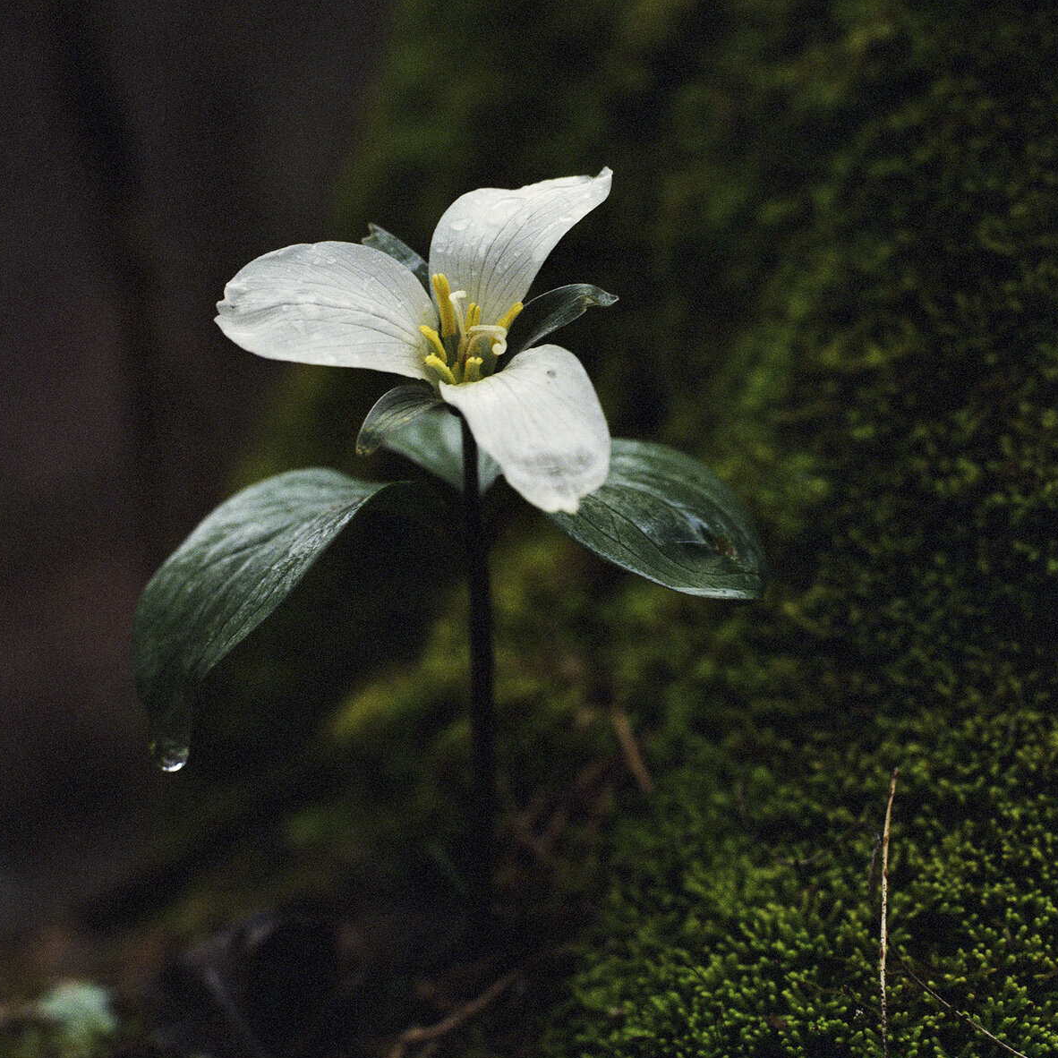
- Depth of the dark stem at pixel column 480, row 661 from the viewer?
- It's 29.8 cm away.
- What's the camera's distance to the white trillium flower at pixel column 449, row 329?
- Looks like 27.5 cm.
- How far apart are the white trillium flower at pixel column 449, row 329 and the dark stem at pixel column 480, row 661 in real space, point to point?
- I'd say 8.8 cm.
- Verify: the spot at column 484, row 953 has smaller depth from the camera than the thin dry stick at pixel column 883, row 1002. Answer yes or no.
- no
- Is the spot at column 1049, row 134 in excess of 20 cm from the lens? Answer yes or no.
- yes
